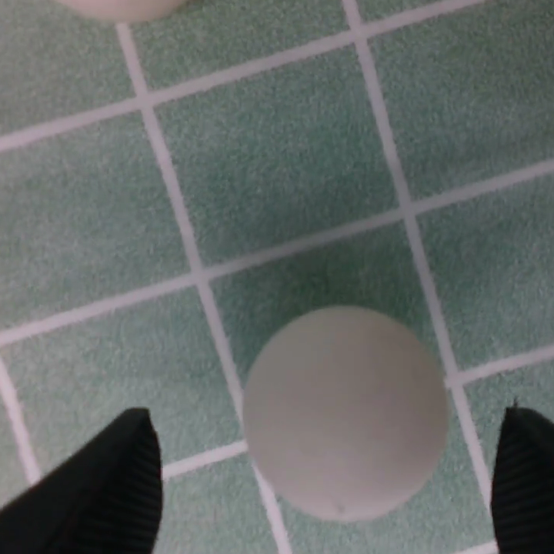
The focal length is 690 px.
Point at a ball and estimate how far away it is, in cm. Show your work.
Location: (346, 395)
Opposite edges: (345, 307), (345, 521)
Size in the image = 521 − 307 = 214 px
Actual size ≈ 4.2 cm
Depth = focal length × actual size / size in the image = 690 × 4.2 / 214 = 13.5 cm
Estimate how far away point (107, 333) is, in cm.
15.1
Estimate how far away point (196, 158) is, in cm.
14.8
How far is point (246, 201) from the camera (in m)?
0.149
